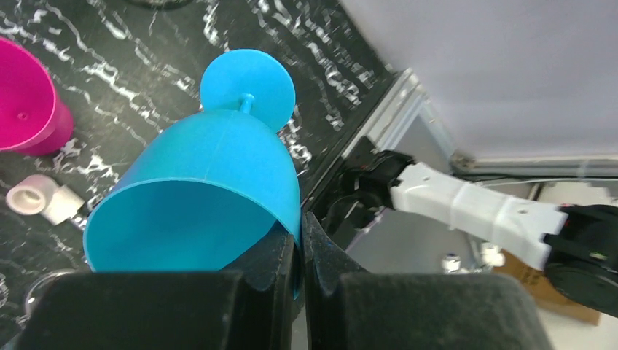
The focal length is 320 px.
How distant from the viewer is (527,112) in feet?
1.92

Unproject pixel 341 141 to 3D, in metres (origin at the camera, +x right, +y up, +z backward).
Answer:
(0.072, 0.070, -0.597)

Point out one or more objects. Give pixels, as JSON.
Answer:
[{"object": "blue wine glass", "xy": [211, 175]}]

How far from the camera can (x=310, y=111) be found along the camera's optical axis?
22.00 inches

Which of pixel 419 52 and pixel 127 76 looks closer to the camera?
pixel 127 76

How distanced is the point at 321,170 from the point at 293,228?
1.526ft

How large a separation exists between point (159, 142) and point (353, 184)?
1.431 feet

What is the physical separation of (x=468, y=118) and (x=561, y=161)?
0.627 ft

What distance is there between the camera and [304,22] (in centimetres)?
55.0

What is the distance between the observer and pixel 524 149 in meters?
0.66

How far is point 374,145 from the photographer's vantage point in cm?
63.5

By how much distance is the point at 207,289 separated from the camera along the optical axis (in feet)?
0.11

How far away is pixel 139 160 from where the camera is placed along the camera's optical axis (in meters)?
0.11

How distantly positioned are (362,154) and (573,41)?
1.165 feet

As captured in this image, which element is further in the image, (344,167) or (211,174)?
(344,167)

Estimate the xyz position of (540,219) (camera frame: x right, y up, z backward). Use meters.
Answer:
(0.265, -0.046, -0.349)

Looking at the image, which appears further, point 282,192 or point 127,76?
point 127,76

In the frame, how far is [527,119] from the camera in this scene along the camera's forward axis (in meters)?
0.60
